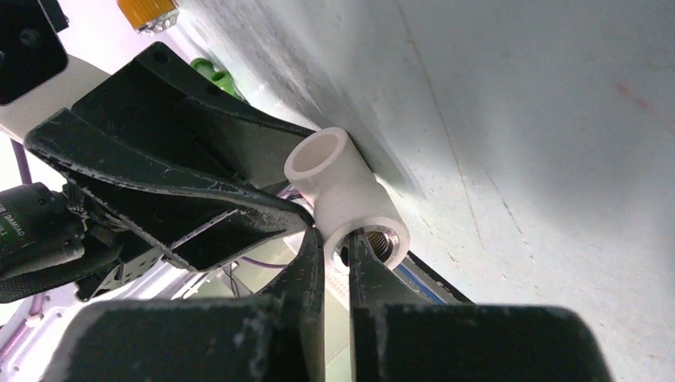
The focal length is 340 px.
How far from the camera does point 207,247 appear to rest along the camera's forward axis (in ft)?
0.594

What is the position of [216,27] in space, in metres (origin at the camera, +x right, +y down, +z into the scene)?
(-0.080, -0.106, 0.219)

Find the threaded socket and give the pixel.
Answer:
[374,231]

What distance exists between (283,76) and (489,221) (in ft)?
0.400

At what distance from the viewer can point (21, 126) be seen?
0.158 metres

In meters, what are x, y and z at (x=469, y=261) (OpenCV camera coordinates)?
(0.057, 0.031, 0.150)

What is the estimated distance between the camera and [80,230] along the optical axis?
0.214 meters

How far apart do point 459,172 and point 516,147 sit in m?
0.028

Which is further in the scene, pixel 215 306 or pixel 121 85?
pixel 121 85

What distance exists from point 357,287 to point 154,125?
157 millimetres

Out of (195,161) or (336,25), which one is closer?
(336,25)

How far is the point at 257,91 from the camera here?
0.276 metres

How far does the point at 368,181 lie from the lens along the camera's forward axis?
5.81 inches

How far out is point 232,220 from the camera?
0.162 meters

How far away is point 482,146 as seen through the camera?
3.00 inches

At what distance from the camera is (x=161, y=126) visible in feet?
0.614

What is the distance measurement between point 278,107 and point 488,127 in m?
0.203

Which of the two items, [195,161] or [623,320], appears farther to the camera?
[195,161]
